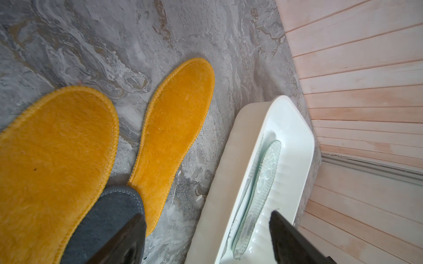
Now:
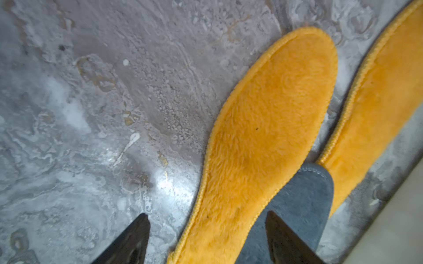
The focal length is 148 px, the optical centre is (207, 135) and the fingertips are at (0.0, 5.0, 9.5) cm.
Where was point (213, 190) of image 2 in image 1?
out of view
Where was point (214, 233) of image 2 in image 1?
out of view
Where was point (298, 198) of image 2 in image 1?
[109, 216]
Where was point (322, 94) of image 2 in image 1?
[105, 133]
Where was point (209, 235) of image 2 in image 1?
out of view
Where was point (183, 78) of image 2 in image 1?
out of view
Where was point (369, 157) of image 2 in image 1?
[168, 171]
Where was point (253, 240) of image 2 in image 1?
out of view
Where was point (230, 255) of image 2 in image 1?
out of view
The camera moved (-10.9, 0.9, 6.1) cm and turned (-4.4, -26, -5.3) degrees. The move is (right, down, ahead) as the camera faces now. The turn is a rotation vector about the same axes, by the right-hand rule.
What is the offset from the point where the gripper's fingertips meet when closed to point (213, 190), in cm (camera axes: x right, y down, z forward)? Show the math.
In image 1: out of view, so can't triangulate
Depth ≈ 11.3 cm
Right of the camera ≈ 0.4 cm
Down from the camera ≈ 3.9 cm
From the fingertips = (right, down, depth) − fingertips = (0.4, 3.9, 11.3) − (0.0, 5.0, 9.5) = (0.4, -1.1, 1.8) cm
Between the fingers? no
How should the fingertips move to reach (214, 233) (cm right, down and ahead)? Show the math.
In image 1: out of view, so can't triangulate
Depth ≈ 12.3 cm
Right of the camera ≈ 0.6 cm
Down from the camera ≈ 7.7 cm
From the fingertips = (right, down, depth) − fingertips = (0.6, 7.7, 12.3) − (0.0, 5.0, 9.5) = (0.6, 2.7, 2.8) cm
Between the fingers? no
